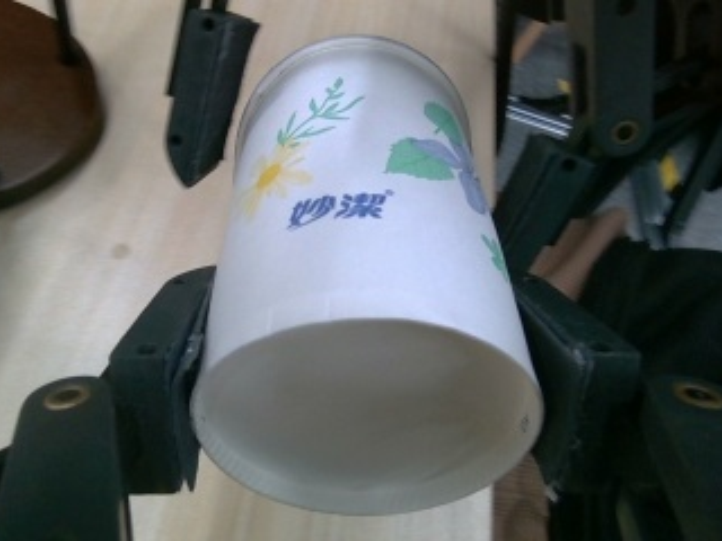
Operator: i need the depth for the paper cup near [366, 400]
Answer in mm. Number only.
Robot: 69
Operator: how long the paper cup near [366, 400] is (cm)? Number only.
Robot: 8.9
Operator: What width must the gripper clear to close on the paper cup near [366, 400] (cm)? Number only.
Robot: 4.5
